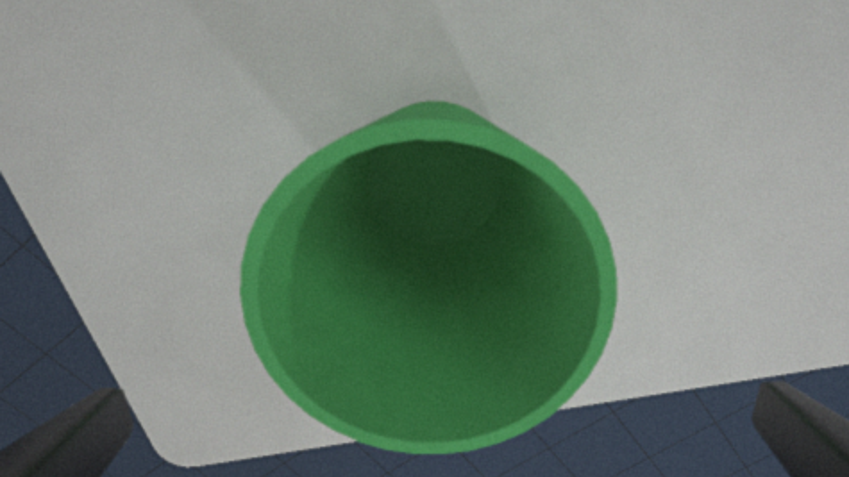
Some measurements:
the cup at 428,283 left/right from fingers ... Left 0.005 m
hand lateral shift for point 152,410 ... Left 0.110 m
vertical error from the gripper axis to point 152,410, wrist view ... Down 0.071 m
end effector lateral offset to point 706,336 ... Right 0.094 m
